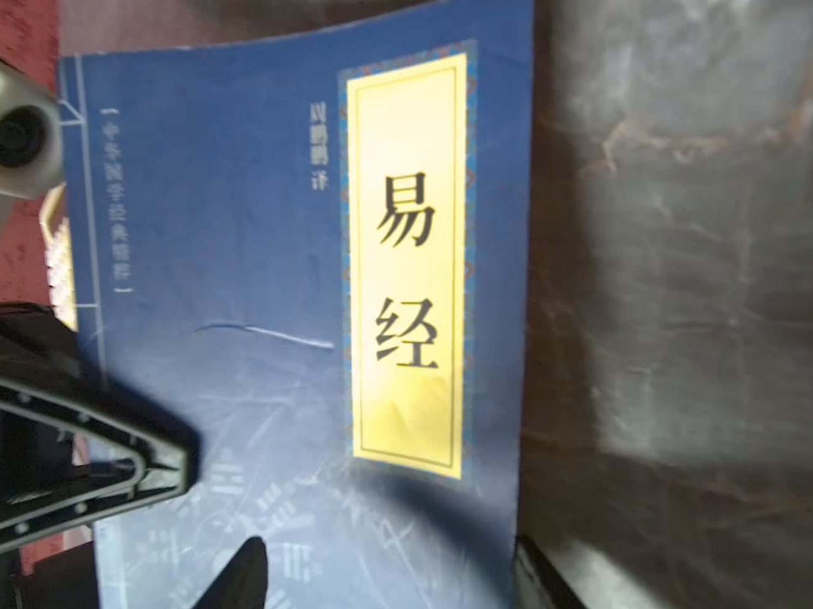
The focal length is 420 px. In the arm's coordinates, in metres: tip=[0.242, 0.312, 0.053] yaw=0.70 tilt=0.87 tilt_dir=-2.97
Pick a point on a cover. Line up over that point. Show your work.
Cover: pixel (273, 252)
Going straight down, the gripper lands at: (418, 544)
Error right in the image ≈ -0.037 m
Error up in the image ≈ 0.068 m
Image right, in the arm's axes = (cos(yaw), sin(yaw)) = (cos(0.70), sin(0.70)) = (0.765, 0.644)
Image up, in the arm's axes = (-sin(yaw), cos(yaw)) = (-0.644, 0.765)
Move = error right × image right + error up × image up = -0.037 × (0.765, 0.644) + 0.068 × (-0.644, 0.765) = (-0.072, 0.028) m
Goal = tip + move = (0.242, 0.312) + (-0.072, 0.028) = (0.170, 0.340) m
Length of the move = √((-0.072)² + 0.028²) = 0.077 m
Lined up to begin with (within 0.02 m)? 0.077 ≥ 0.02, so no
